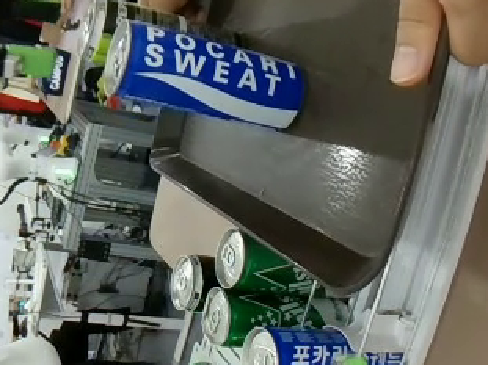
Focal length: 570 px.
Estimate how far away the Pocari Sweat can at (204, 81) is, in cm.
40.8
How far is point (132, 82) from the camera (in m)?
0.379
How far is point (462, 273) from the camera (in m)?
0.428
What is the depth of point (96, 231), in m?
3.110
